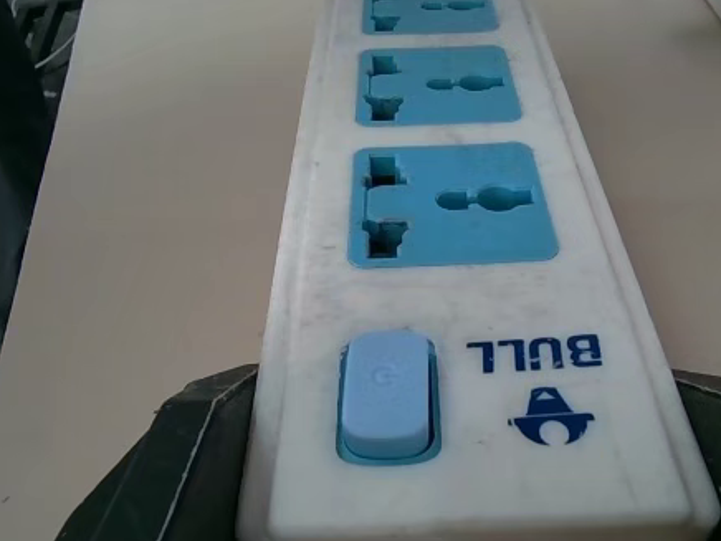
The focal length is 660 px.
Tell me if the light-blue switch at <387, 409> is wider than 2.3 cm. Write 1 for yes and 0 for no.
0

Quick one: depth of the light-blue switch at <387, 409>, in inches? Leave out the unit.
3.0

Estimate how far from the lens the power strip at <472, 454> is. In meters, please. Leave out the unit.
0.075

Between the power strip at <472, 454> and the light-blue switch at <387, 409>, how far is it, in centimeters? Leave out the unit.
1.1

